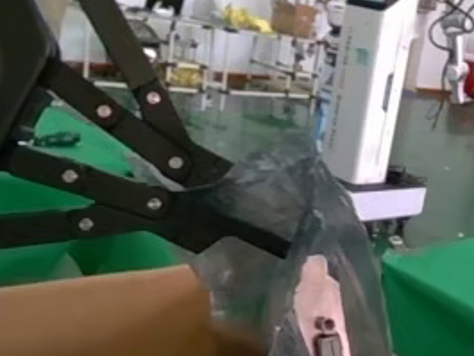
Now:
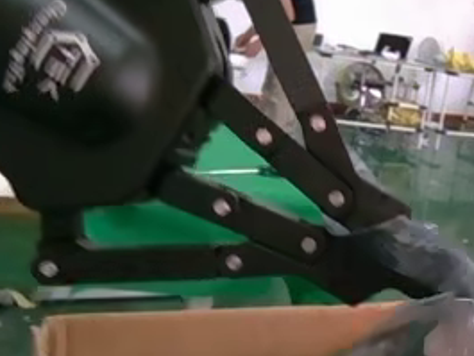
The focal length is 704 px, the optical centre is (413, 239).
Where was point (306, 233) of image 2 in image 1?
[152, 194]
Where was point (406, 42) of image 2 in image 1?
out of view
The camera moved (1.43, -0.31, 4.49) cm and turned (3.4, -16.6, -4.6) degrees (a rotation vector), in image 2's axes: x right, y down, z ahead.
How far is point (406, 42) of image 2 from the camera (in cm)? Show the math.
Match in image 1: out of view, so can't triangulate
Estimated depth ≈ 562.1 cm
